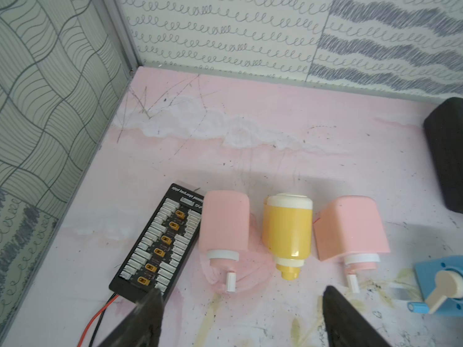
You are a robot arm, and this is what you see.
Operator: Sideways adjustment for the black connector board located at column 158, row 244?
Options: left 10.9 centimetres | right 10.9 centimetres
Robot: left 10.9 centimetres
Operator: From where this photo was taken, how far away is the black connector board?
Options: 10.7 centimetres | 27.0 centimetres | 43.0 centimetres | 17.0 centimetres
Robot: 27.0 centimetres
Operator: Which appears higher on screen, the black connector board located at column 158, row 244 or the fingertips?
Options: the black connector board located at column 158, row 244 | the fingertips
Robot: the black connector board located at column 158, row 244
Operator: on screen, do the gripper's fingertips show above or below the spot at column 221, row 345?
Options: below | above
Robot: above
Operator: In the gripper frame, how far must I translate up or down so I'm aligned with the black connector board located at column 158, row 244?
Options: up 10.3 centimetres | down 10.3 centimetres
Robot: down 10.3 centimetres
